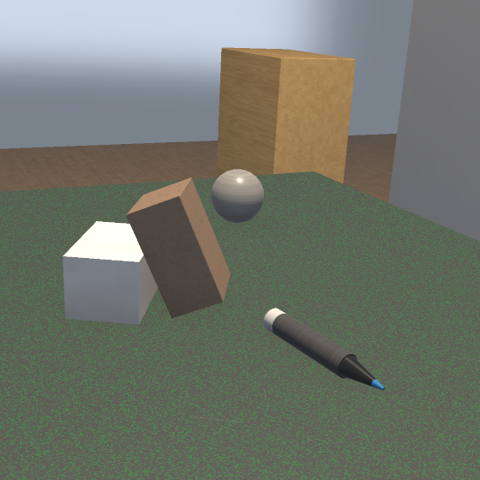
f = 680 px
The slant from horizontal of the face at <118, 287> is 90°.
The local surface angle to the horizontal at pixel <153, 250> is 90°.
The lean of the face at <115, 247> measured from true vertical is 90°.
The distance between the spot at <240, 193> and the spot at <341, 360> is 0.347 m.
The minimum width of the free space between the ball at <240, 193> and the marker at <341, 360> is 0.258 m.
